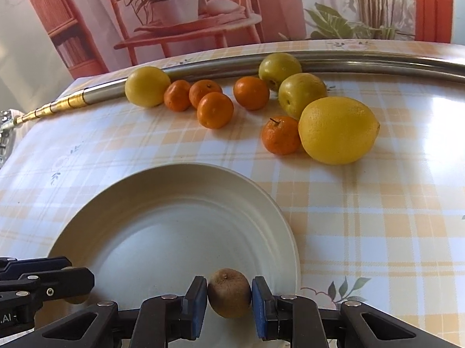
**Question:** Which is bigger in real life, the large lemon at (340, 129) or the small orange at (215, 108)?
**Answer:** The large lemon

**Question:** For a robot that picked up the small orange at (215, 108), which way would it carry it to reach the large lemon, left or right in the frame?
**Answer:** Right

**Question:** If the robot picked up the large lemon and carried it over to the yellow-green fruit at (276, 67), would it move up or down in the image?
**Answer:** Up

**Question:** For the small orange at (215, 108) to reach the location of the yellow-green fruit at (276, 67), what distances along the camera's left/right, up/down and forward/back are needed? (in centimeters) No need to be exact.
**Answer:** Right 6cm, up 5cm, forward 0cm

